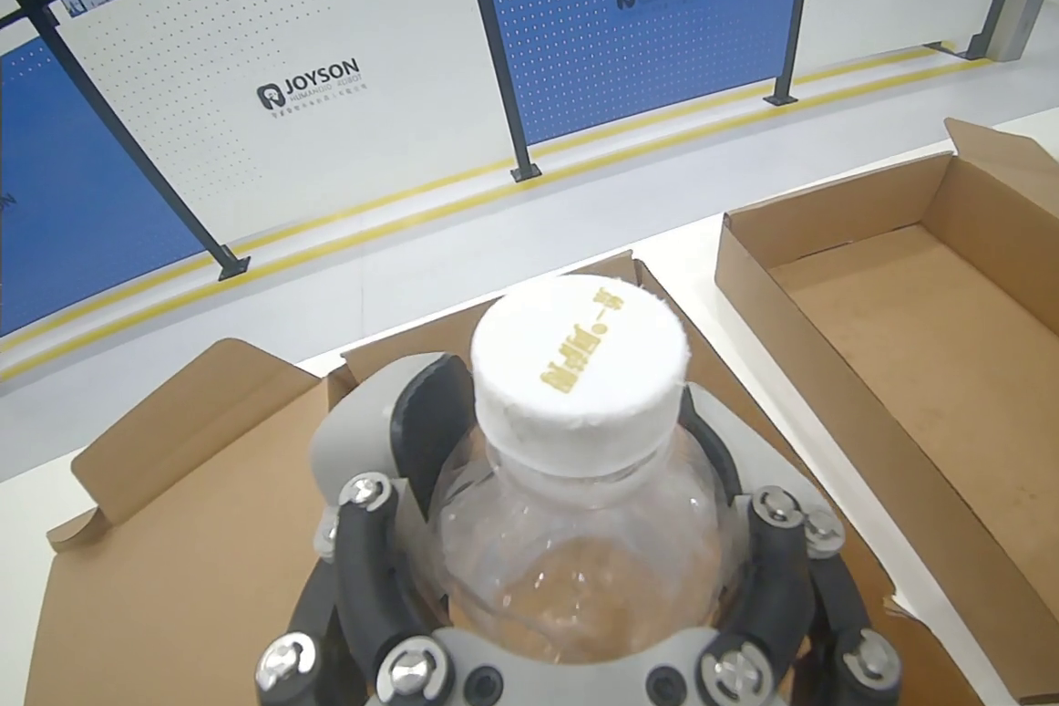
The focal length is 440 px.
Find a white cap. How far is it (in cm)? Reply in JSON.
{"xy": [577, 361], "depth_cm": 7.8}
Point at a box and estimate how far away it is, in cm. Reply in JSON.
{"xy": [970, 315], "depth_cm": 31.6}
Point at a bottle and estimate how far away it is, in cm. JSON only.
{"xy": [585, 532], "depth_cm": 8.9}
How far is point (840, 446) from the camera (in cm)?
26.9
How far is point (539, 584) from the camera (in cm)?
8.8
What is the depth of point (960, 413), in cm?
27.2
